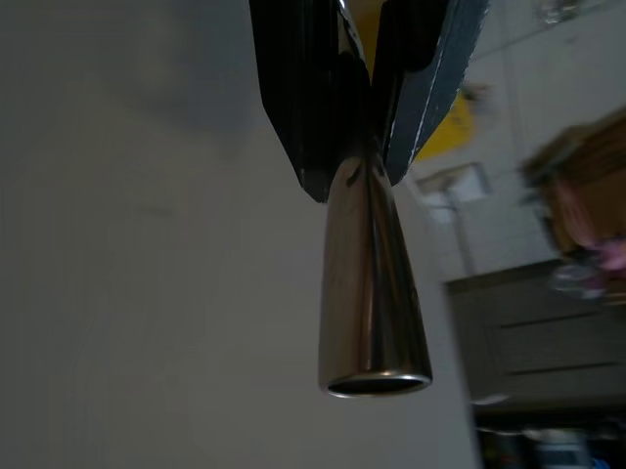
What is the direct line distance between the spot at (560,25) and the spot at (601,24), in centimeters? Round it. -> 9cm
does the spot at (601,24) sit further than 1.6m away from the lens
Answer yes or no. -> no
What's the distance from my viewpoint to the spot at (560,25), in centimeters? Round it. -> 92cm
